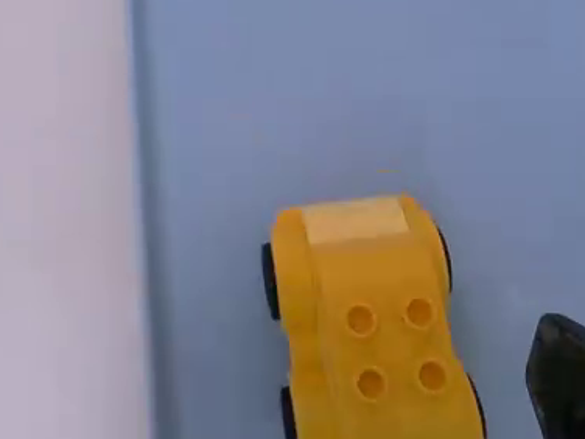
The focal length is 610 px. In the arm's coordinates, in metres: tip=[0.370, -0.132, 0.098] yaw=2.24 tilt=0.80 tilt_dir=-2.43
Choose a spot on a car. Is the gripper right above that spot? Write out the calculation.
Car: pixel (377, 318)
Going straight down, the gripper lands at: (253, 352)
Gap right in the image ~ 0.035 m
Gap up in the image ~ 0.008 m
Image right, in the arm's axes = (cos(yaw), sin(yaw)) = (cos(2.24), sin(2.24)) = (-0.620, 0.784)
Image up, in the arm's axes = (-sin(yaw), cos(yaw)) = (-0.784, -0.620)
Move = gap right * image right + gap up * image up = 0.035 * (-0.620, 0.784) + 0.008 * (-0.784, -0.620) = (-0.028, 0.022) m
New position = tip + move = (0.370, -0.132) + (-0.028, 0.022) = (0.342, -0.110) m
Distance to move = sqrt((-0.028)**2 + 0.022**2) = 0.036 m
Lined up (within 0.02 m)? 0.036 >= 0.02, so no
